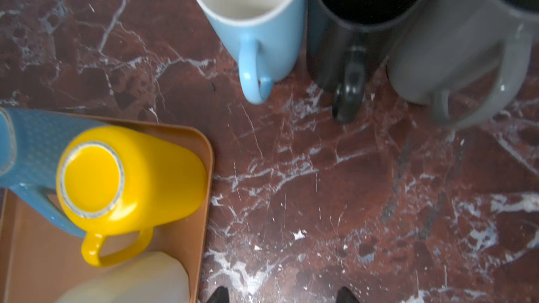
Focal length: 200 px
Q: What lateral direction in this image must the grey mug at pixel [450, 56] travel to become aligned with the gripper?
A: left
Q: Is the light blue mug at pixel [267, 40] to the left or right of the grey mug at pixel [450, 56] in the image?
A: left
Q: To put the black mug at pixel [345, 46] where the grey mug at pixel [450, 56] is, should it go right or left in the photo?
A: right
Q: Advancing 56 mm: do the gripper fingertips stop short of the black mug at pixel [345, 46]?
A: Yes.
